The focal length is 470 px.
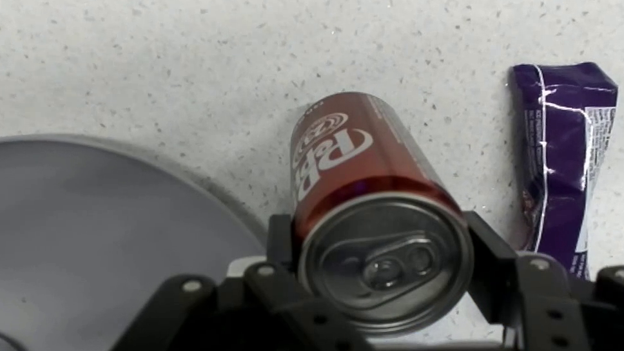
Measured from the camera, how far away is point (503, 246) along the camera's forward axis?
14.1 cm

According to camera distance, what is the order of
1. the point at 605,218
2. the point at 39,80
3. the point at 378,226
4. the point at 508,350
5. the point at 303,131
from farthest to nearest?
1. the point at 605,218
2. the point at 39,80
3. the point at 303,131
4. the point at 378,226
5. the point at 508,350

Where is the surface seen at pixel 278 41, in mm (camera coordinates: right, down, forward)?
(-16, -65, 229)

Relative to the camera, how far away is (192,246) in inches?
10.31

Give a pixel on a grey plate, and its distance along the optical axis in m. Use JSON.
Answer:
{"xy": [64, 221], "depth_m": 0.254}

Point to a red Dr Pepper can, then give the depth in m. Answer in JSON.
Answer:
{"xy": [367, 149], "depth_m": 0.164}

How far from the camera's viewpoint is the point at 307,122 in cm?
21.2

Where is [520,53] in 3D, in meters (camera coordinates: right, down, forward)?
(0.100, -0.059, 0.235)

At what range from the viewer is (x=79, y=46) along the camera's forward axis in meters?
0.226

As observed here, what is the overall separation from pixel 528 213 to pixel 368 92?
10.6 cm

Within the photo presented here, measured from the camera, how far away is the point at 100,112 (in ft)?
0.778

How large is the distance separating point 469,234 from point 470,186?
0.111 meters

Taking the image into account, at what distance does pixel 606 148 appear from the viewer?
9.16 inches

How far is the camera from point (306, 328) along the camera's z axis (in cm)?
8.9

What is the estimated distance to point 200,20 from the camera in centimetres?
22.4

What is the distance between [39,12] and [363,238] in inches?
7.48

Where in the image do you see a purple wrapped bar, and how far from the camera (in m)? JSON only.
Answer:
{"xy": [564, 155], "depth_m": 0.228}

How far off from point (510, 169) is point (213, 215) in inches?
6.32

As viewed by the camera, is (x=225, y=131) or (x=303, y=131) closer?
(x=303, y=131)

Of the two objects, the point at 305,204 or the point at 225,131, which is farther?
the point at 225,131
